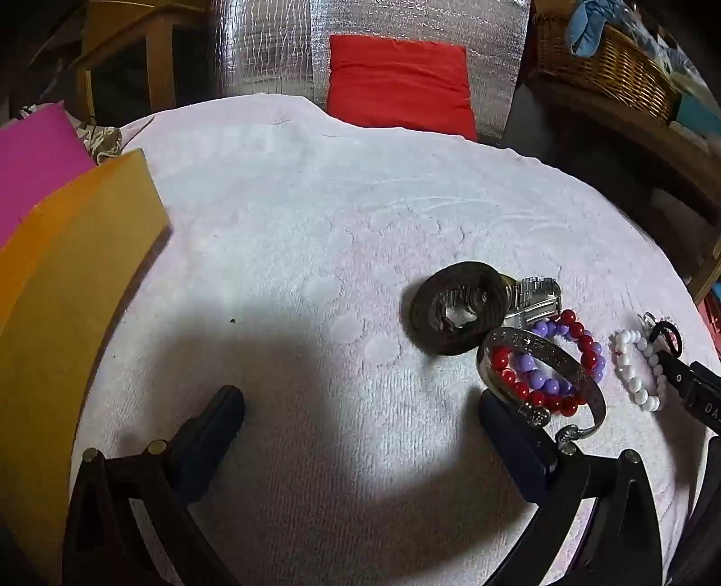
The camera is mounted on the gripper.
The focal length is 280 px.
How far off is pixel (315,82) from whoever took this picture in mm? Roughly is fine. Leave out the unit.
627
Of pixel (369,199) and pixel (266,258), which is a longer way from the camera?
pixel (369,199)
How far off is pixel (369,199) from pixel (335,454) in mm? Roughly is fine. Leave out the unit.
180
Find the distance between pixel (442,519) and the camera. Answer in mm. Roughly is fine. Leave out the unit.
73
